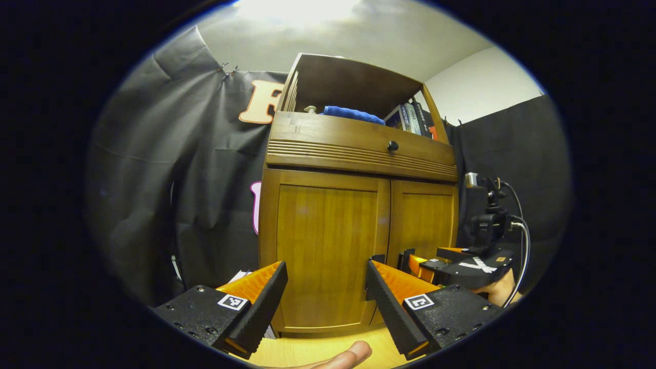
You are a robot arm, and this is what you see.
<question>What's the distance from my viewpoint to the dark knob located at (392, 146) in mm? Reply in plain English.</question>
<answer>Relative to the camera, the dark knob located at (392, 146) sits at a depth of 338 millimeters.</answer>
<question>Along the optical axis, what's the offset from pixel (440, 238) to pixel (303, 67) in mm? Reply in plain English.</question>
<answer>Measured from the camera, pixel (303, 67) sits behind pixel (440, 238) by 148 millimeters.</answer>
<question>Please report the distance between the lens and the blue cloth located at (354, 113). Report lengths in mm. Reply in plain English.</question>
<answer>The camera sees the blue cloth located at (354, 113) at a depth of 383 millimeters.</answer>
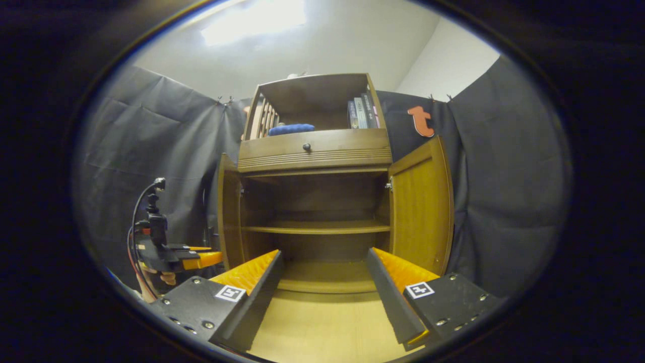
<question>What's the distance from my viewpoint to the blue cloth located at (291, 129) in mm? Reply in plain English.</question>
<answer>Relative to the camera, the blue cloth located at (291, 129) sits at a depth of 569 millimeters.</answer>
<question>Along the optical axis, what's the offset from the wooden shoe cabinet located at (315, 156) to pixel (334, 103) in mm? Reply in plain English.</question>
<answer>Measured from the camera, pixel (334, 103) sits behind the wooden shoe cabinet located at (315, 156) by 372 millimeters.</answer>
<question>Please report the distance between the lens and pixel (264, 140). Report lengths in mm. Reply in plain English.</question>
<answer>The camera sees pixel (264, 140) at a depth of 544 millimeters.</answer>
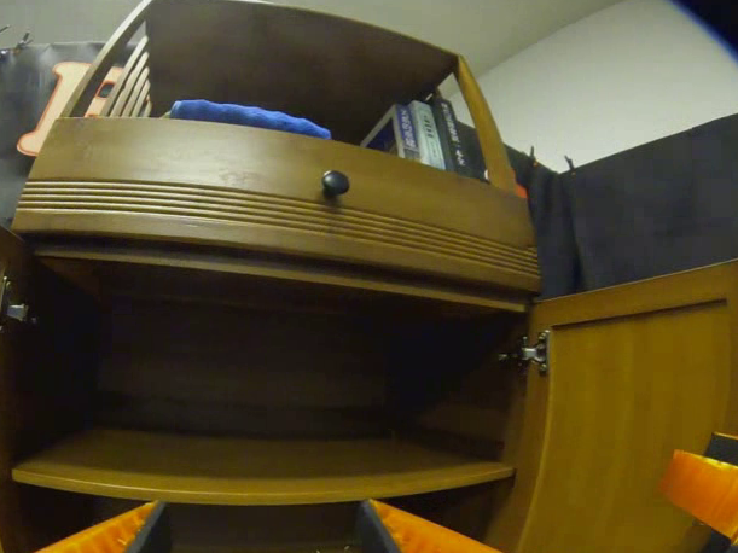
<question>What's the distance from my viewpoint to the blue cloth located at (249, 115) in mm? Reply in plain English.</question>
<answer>Relative to the camera, the blue cloth located at (249, 115) sits at a depth of 364 millimeters.</answer>
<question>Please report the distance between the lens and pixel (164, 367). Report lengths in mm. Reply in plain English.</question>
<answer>The camera sees pixel (164, 367) at a depth of 513 millimeters.</answer>
